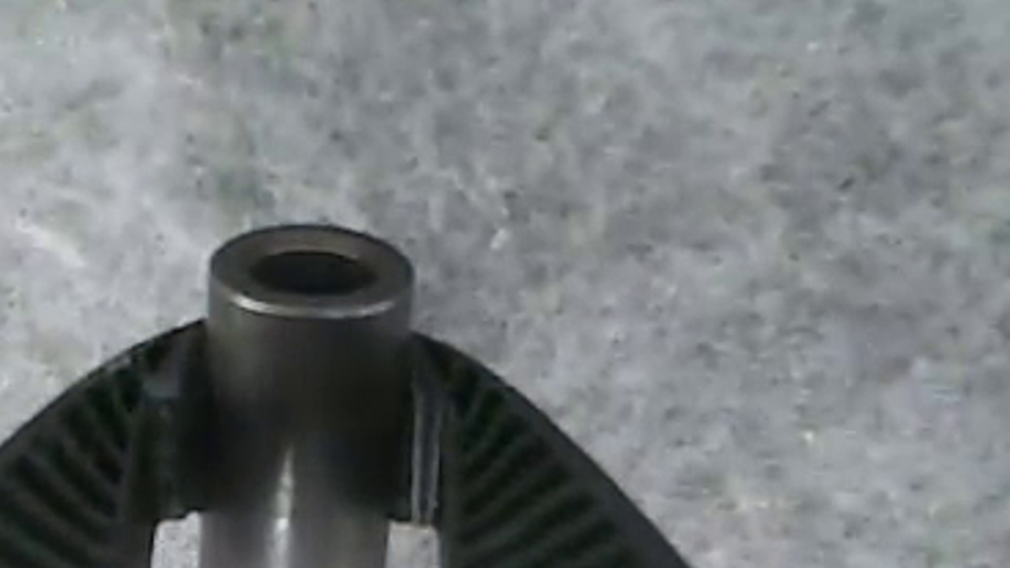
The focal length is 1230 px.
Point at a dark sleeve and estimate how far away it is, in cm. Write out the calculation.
Location: (303, 456)
Opposite edges: (200, 431), (412, 436)
Apparent size = sqrt((412 - 200)**2 + (436 - 431)**2) = 212 px
True size ~ 2.0 cm
Distance from the camera = focal length * true size / apparent size = 1230 * 2.0 / 212 = 11.6 cm
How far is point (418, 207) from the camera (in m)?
0.133
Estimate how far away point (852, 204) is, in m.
0.132
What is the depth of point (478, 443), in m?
0.109
